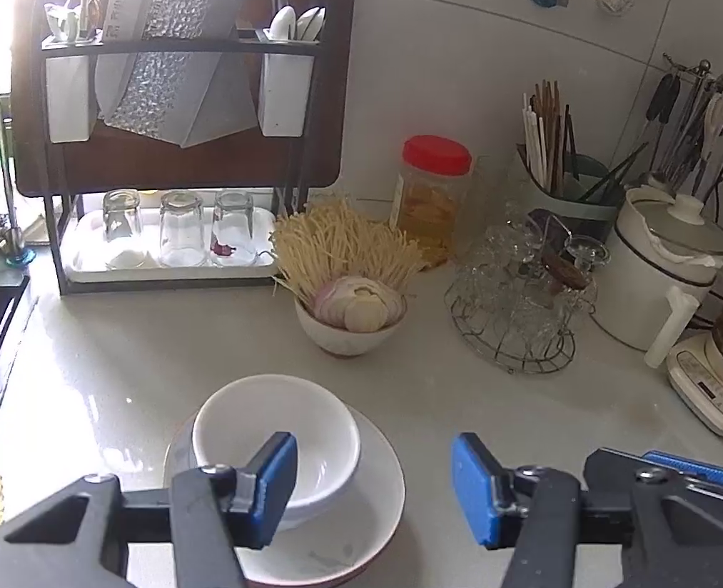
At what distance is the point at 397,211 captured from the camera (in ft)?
2.428

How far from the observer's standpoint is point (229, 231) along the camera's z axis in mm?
660

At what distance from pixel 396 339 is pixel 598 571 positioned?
0.344 m

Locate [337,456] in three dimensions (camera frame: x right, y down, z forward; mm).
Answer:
(-19, 123, 392)

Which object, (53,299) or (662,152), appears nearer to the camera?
(53,299)

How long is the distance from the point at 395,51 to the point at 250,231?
303 millimetres

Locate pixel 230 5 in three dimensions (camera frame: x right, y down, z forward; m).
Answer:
(-0.125, -0.274, 0.445)

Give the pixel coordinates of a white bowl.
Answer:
(270, 431)

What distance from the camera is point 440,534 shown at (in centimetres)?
42.6

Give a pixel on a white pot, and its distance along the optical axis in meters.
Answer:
(664, 278), 0.624 meters

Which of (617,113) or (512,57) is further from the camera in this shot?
(617,113)

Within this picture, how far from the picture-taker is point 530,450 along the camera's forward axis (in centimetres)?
52.1

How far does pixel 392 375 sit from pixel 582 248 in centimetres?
28.7

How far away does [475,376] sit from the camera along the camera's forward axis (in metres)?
0.598

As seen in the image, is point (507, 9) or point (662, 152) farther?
point (662, 152)

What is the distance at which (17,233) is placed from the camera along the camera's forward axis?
0.594 m

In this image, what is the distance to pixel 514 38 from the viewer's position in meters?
0.670

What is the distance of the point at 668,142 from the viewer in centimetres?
75.0

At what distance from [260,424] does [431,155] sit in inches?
16.52
